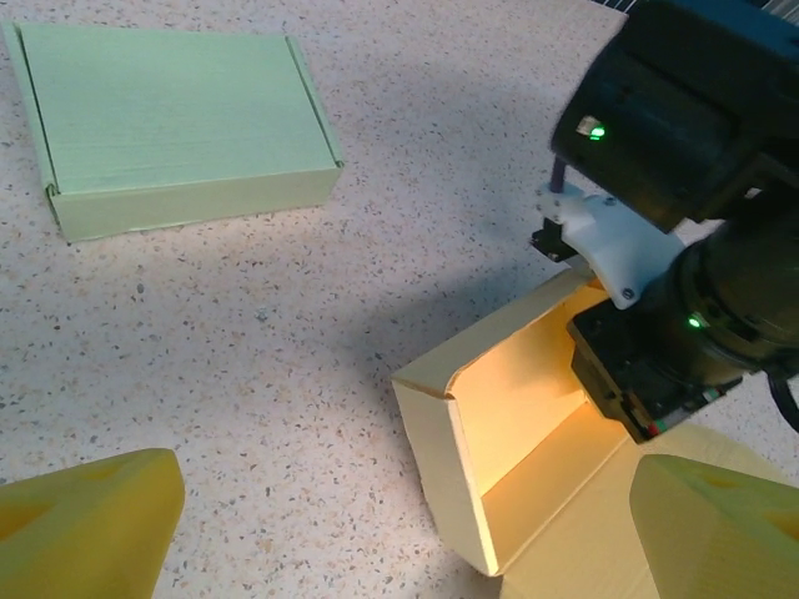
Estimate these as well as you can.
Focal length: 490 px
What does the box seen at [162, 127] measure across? 5.9 in
